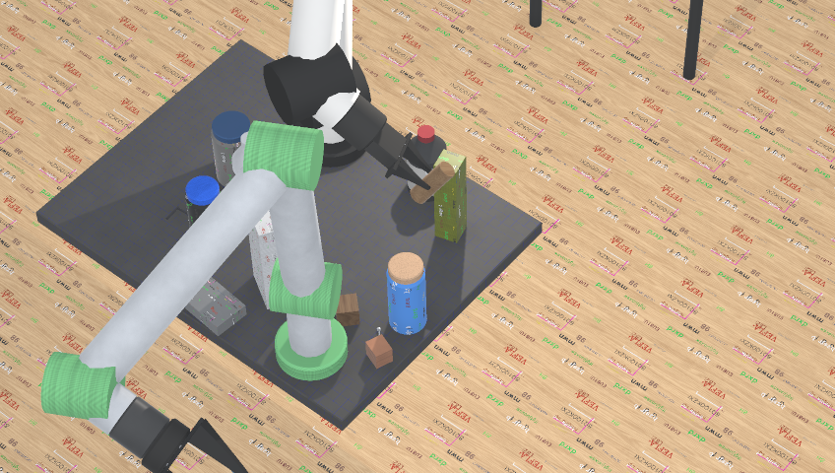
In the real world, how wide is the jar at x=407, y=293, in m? approximately 0.06 meters
